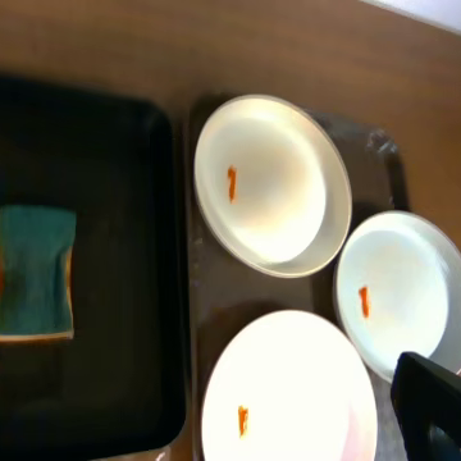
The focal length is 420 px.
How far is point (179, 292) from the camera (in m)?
0.355
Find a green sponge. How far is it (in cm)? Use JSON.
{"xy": [31, 309], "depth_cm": 28.6}
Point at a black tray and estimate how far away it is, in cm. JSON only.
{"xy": [19, 141], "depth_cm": 33.8}
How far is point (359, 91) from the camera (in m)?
0.546
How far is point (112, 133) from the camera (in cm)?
37.5
